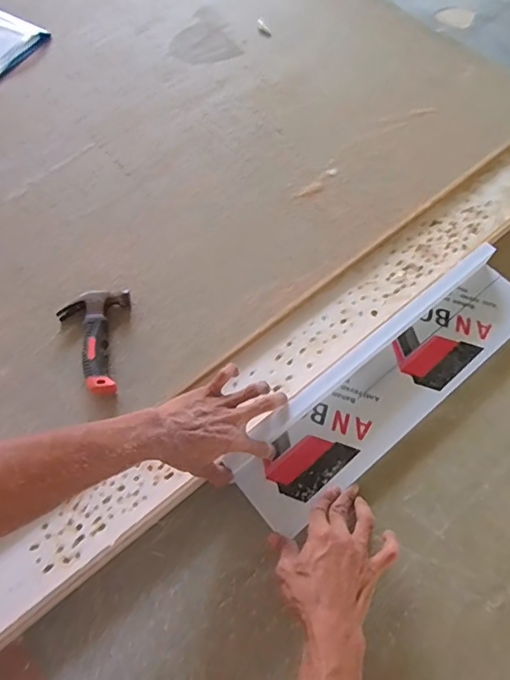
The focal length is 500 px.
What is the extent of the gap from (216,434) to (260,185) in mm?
469

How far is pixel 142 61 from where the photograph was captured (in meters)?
0.972

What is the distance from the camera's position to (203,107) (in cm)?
91.5

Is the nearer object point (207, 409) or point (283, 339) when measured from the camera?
point (207, 409)

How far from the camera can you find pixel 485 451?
653 mm

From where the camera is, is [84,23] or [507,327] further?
[84,23]

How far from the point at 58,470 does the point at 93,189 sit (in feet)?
1.845

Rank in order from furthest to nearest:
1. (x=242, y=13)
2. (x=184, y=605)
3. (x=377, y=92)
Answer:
(x=242, y=13), (x=377, y=92), (x=184, y=605)

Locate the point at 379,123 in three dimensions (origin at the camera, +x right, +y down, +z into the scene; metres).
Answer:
(0.219, -0.384, 0.899)

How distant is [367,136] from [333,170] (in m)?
0.094

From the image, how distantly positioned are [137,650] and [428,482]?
0.390m

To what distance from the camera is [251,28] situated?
3.342ft

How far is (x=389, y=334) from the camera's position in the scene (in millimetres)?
676

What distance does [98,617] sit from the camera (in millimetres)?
549

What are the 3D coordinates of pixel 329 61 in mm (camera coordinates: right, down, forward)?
(141, -537, 966)

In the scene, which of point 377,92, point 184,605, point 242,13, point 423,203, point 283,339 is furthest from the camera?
point 242,13

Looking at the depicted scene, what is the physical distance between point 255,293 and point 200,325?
96 millimetres

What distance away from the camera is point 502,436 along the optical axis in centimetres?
66.4

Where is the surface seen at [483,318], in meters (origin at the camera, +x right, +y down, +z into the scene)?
(0.317, -0.031, 0.725)

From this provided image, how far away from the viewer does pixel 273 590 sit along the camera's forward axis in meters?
0.572

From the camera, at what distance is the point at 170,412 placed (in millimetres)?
545

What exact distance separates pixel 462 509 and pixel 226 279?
1.419ft

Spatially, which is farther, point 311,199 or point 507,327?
point 311,199
